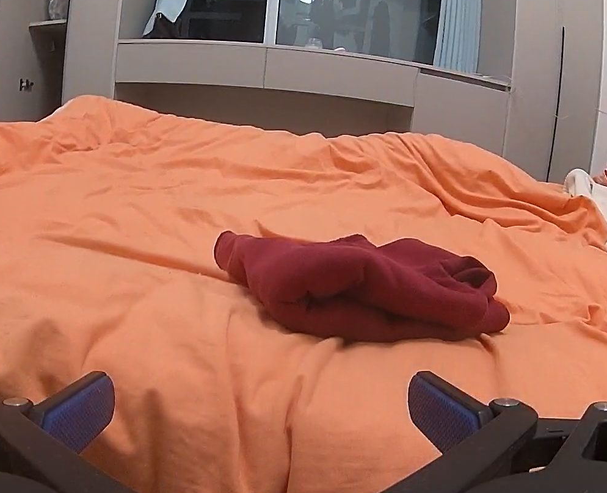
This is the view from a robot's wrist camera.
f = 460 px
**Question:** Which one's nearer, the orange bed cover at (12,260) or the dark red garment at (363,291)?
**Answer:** orange bed cover

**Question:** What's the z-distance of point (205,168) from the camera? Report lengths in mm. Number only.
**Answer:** 1098

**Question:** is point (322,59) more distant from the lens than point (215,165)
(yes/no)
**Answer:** Yes.

